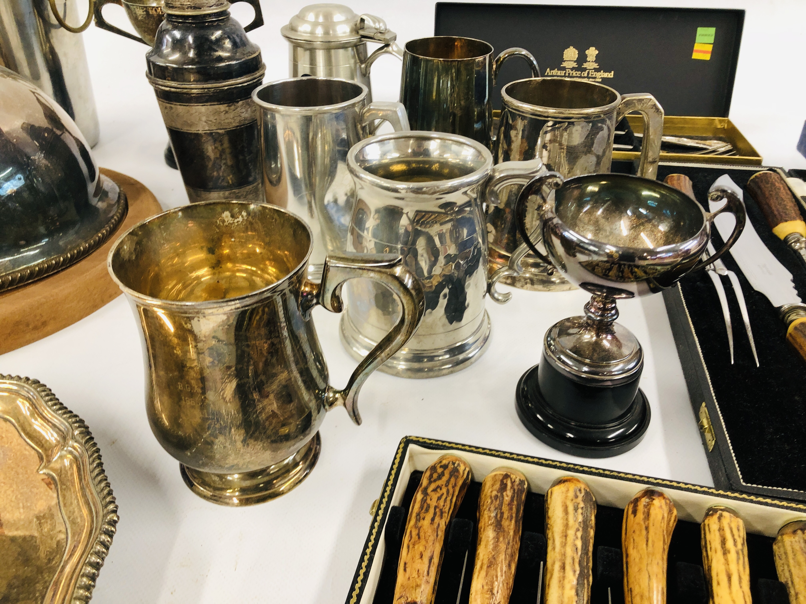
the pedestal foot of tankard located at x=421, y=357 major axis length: 0.083 m
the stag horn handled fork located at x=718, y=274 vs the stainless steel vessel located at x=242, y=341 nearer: the stainless steel vessel
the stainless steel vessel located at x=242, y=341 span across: 0.133 m
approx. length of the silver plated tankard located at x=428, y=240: 0.136 m
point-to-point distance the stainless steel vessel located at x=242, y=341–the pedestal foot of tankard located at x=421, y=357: 0.149 m
